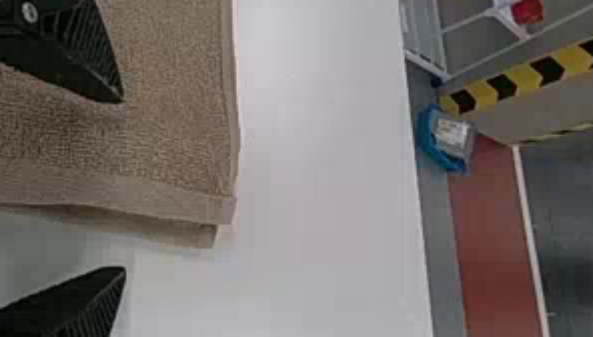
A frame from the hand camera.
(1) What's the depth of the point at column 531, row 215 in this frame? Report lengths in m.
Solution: Roughly 2.77 m.
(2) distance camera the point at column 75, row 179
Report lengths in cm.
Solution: It's roughly 19 cm from the lens.
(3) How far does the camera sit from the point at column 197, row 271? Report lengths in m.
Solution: I'd say 0.23 m.
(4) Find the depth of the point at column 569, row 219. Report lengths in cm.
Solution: 324 cm from the camera.
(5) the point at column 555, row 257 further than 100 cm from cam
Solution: Yes
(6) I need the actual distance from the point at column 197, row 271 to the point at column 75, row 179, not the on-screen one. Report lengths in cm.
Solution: My estimate is 8 cm.
